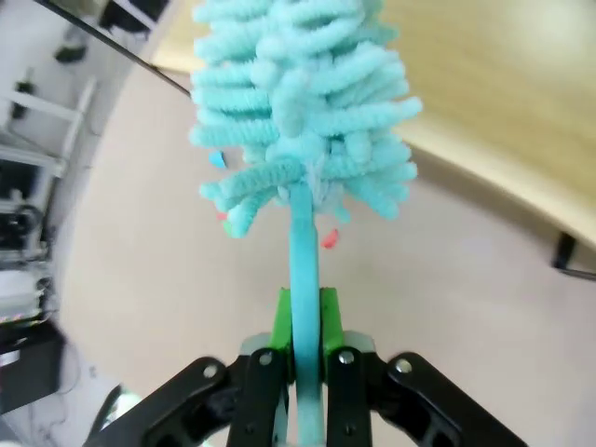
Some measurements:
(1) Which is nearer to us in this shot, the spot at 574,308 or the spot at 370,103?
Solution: The spot at 370,103
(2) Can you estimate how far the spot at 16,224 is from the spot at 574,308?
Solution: 214 cm
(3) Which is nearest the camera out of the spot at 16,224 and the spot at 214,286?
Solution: The spot at 214,286
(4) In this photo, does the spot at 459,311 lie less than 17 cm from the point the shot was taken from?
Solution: No
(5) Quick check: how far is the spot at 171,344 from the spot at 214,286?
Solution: 10 cm
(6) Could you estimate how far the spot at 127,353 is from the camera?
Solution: 41 cm
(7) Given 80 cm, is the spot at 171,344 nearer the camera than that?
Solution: Yes
